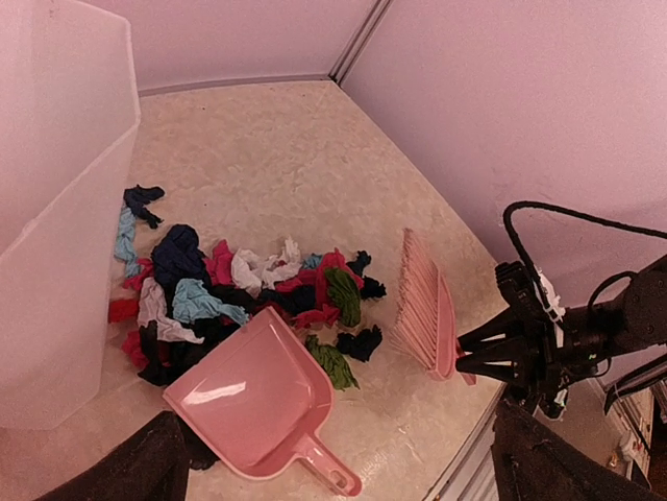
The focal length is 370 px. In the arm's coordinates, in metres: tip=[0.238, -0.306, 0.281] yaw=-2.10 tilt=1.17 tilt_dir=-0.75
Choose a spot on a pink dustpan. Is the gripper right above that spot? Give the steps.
Pink dustpan: pixel (255, 399)
Going straight down, the gripper lands at: (206, 470)
Offset right in the picture ≈ 0.043 m
Offset up in the picture ≈ 0.077 m
Picture right, in the arm's axes = (cos(yaw), sin(yaw)) = (cos(-2.10), sin(-2.10)) = (-0.505, -0.863)
Picture up, in the arm's axes = (-sin(yaw), cos(yaw)) = (0.863, -0.505)
Move = offset right × picture right + offset up × picture up = 0.043 × (-0.505, -0.863) + 0.077 × (0.863, -0.505) = (0.045, -0.076) m
Target = tip + move = (0.238, -0.306) + (0.045, -0.076) = (0.283, -0.382) m
Distance to move = √(0.045² + (-0.076)²) = 0.088 m
Lined up (within 0.02 m)? 0.088 ≥ 0.02, so no
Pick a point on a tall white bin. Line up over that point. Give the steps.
Tall white bin: pixel (68, 86)
Going straight down, the gripper lands at: (206, 470)
Offset right in the picture ≈ -0.153 m
Offset up in the picture ≈ 0.157 m
Picture right, in the arm's axes = (cos(yaw), sin(yaw)) = (cos(-2.10), sin(-2.10)) = (-0.505, -0.863)
Picture up, in the arm's axes = (-sin(yaw), cos(yaw)) = (0.863, -0.505)
Move = offset right × picture right + offset up × picture up = -0.153 × (-0.505, -0.863) + 0.157 × (0.863, -0.505) = (0.213, 0.053) m
Target = tip + move = (0.238, -0.306) + (0.213, 0.053) = (0.451, -0.253) m
Distance to move = √(0.213² + 0.053²) = 0.219 m
Lined up before the move (within 0.02 m)? 0.219 ≥ 0.02, so no
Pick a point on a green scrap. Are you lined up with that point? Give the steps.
Green scrap: pixel (327, 355)
Going straight down, the gripper lands at: (206, 470)
Offset right in the picture ≈ 0.120 m
Offset up in the picture ≈ 0.139 m
Picture right, in the arm's axes = (cos(yaw), sin(yaw)) = (cos(-2.10), sin(-2.10)) = (-0.505, -0.863)
Picture up, in the arm's axes = (-sin(yaw), cos(yaw)) = (0.863, -0.505)
Move = offset right × picture right + offset up × picture up = 0.120 × (-0.505, -0.863) + 0.139 × (0.863, -0.505) = (0.059, -0.174) m
Target = tip + move = (0.238, -0.306) + (0.059, -0.174) = (0.297, -0.480) m
Distance to move = √(0.059² + (-0.174)²) = 0.184 m
Lined up (within 0.02 m)? 0.184 ≥ 0.02, so no
